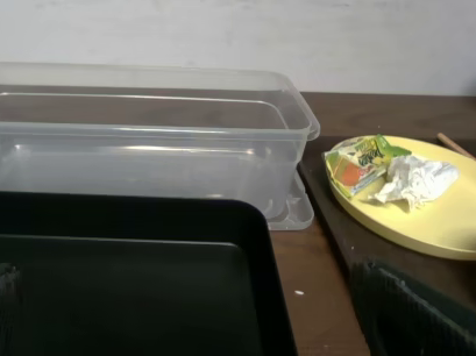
What is the projected distance from the fingertips to the plate at (449, 229) along the approach direction?
0.21 metres.

What is the projected distance from the fingertips to the white scrap at (420, 177) along the approach direction?
0.25 metres.

Find the left/right offset of the white scrap at (420, 177) relative to the tips of the gripper.
Right 0.23 metres.

